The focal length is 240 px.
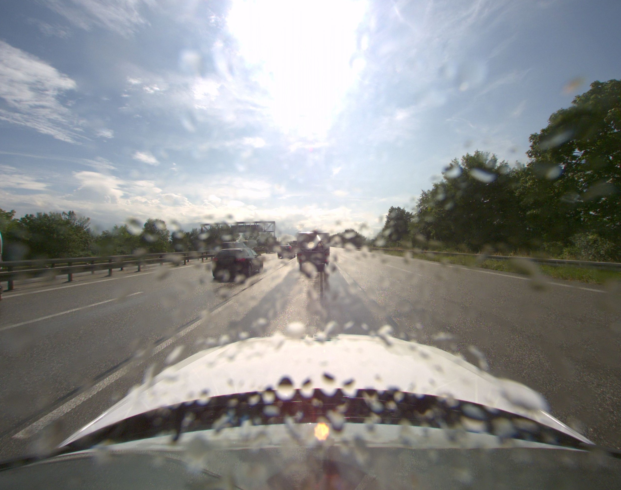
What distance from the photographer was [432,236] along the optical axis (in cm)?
3050

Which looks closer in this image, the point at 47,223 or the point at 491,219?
the point at 491,219

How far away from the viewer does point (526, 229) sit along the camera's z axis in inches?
644

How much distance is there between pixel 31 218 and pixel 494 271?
164 ft

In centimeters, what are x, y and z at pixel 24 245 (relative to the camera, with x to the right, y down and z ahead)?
(-2186, 0, 1893)

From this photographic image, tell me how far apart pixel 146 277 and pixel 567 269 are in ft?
61.9

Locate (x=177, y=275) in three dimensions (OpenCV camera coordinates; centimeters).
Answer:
(-673, 154, 1235)

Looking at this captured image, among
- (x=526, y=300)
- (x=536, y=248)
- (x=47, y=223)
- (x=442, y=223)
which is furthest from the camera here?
(x=47, y=223)

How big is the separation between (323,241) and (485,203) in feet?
52.0

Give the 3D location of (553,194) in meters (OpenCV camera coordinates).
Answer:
(15.93, -3.29, 15.34)

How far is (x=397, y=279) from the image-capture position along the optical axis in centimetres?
996

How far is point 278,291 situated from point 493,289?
278 inches

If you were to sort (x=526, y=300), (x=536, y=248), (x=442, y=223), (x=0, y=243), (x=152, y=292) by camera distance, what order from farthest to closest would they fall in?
(x=442, y=223)
(x=0, y=243)
(x=536, y=248)
(x=152, y=292)
(x=526, y=300)

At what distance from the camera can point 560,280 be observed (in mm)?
9324

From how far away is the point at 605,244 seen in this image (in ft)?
35.3

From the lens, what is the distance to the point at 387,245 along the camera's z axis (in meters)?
45.6

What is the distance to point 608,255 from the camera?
1066cm

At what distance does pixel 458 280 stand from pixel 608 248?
25.6ft

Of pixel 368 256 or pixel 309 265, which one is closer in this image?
pixel 309 265

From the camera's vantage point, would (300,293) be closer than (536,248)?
Yes

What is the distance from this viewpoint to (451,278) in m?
9.98

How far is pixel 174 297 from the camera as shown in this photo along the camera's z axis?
738 centimetres

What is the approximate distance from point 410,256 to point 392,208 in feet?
74.7
